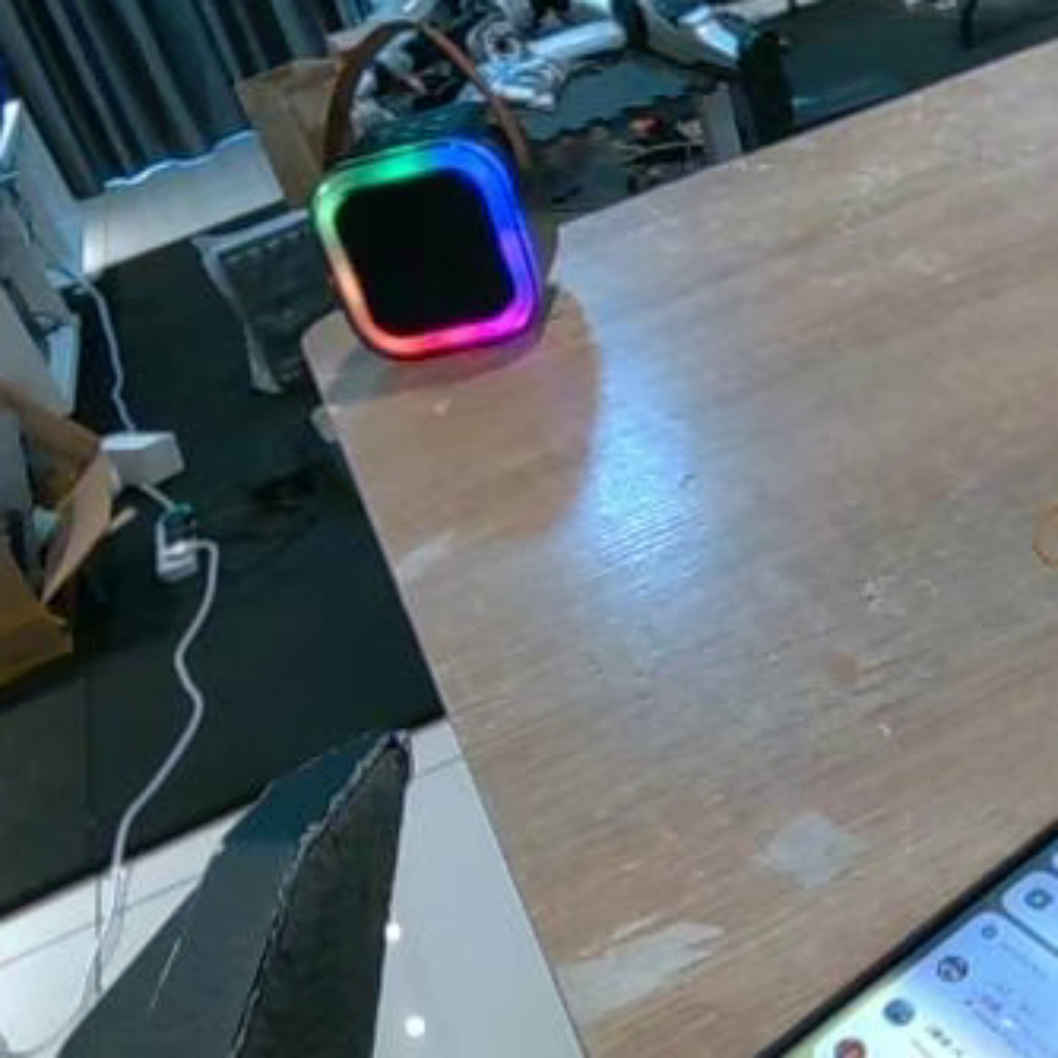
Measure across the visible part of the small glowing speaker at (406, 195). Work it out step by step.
Real size ~ 8.7 cm
Edge pixels: (314, 224), (526, 159)
Size in the image = sqrt((526 - 314)**2 + (224 - 159)**2) = 222 px
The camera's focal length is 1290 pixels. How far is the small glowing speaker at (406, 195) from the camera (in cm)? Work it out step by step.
Depth = focal length * real size / size in the image = 1290 * 8.7 / 222 = 50.6 cm
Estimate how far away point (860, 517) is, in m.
0.357
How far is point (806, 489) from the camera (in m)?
0.376
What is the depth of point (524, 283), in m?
0.510
